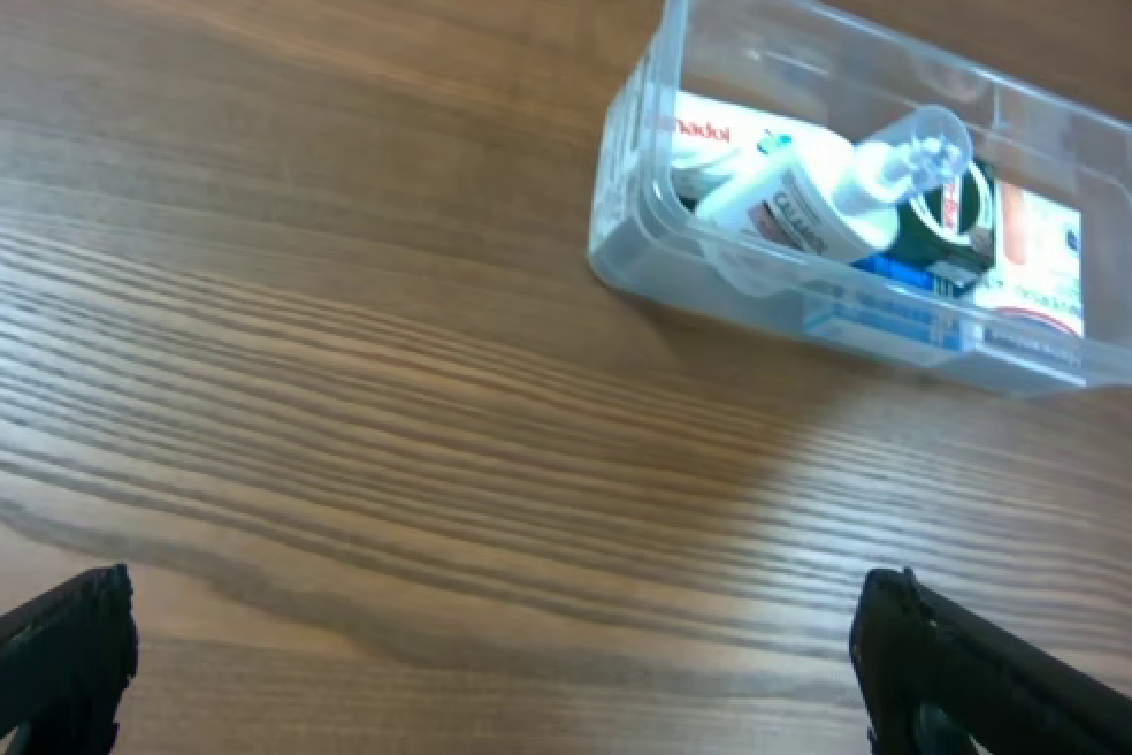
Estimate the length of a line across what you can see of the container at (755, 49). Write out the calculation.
Real size: about 15.1 cm
Edge pixels: (884, 357), (978, 65)
Size in the image = sqrt((978 - 884)^2 + (357 - 65)^2) = 307 px
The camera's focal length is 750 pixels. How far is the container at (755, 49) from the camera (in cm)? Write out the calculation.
Distance from the camera = focal length * real size / size in the image = 750 * 15.1 / 307 = 36.9 cm
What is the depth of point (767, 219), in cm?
34.6
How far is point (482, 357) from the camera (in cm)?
36.1
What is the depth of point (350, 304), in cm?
35.0
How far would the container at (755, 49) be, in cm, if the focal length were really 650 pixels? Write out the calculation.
Distance from the camera = focal length * real size / size in the image = 650 * 15.1 / 307 = 32.0 cm
